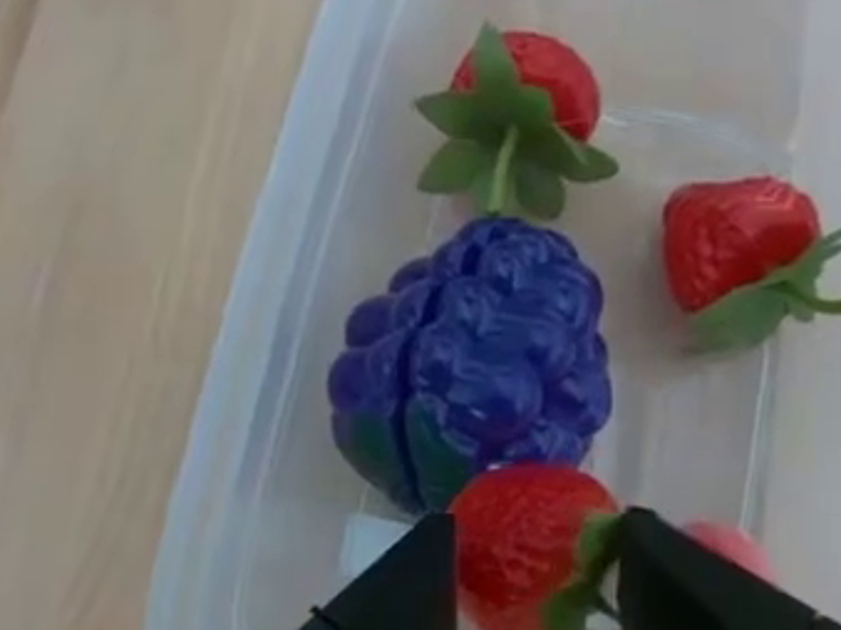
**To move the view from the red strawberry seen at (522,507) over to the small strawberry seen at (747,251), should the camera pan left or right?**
right

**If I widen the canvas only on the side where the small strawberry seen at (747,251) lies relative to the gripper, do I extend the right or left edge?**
right

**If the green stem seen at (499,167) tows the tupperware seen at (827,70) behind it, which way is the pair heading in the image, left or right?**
left

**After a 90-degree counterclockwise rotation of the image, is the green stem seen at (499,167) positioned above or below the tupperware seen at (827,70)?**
below

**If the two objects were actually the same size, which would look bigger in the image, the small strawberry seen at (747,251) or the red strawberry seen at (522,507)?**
the red strawberry

